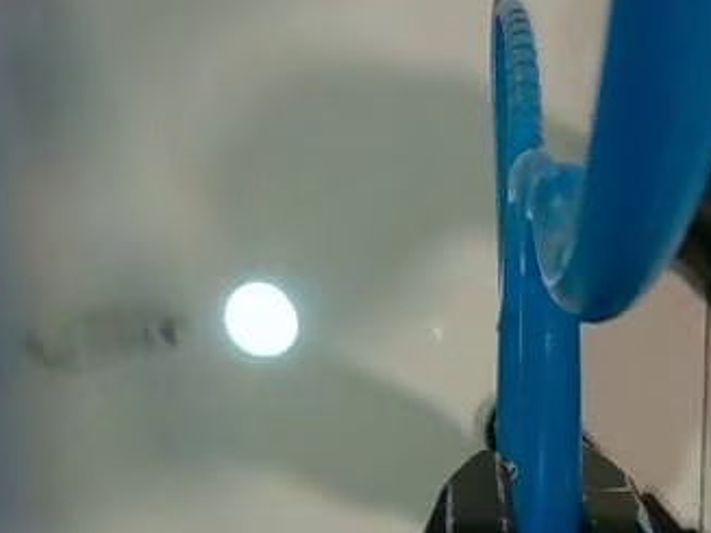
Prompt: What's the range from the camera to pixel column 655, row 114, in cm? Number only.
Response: 6.2

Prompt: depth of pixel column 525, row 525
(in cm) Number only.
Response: 7.7

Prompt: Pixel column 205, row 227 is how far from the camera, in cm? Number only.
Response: 65.6

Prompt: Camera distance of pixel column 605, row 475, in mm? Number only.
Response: 84

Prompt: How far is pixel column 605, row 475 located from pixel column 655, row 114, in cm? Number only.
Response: 3.8

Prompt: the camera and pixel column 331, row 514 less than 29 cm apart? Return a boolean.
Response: false

